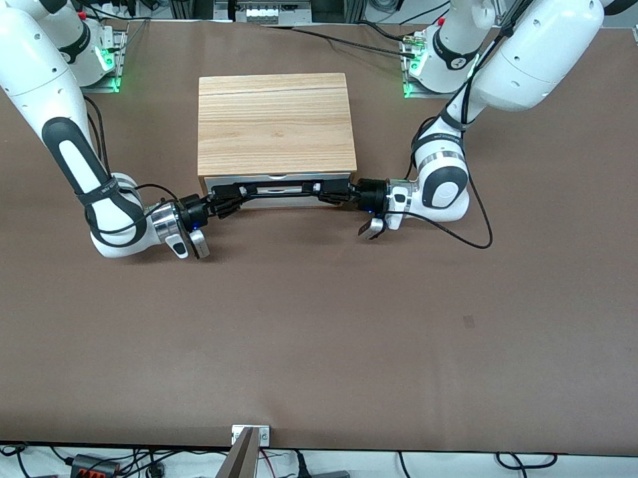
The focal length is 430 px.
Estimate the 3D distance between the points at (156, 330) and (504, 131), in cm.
108.3
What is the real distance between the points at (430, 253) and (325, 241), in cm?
26.9
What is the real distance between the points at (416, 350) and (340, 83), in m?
0.654
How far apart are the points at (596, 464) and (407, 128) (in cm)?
91.0
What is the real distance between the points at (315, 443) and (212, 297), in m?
0.406
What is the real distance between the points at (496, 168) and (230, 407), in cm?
93.6
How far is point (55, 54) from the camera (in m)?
0.700
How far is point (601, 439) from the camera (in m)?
0.962
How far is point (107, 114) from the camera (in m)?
1.239
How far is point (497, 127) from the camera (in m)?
1.218
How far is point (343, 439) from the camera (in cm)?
96.5
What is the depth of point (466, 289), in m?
1.075
